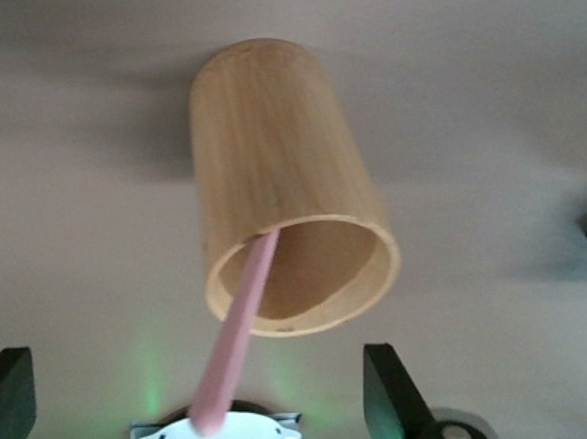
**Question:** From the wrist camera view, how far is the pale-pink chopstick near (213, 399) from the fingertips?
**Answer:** Approximately 1.8 cm

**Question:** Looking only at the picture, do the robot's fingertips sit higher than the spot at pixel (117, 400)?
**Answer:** Yes

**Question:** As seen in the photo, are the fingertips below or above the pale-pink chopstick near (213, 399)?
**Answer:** Above

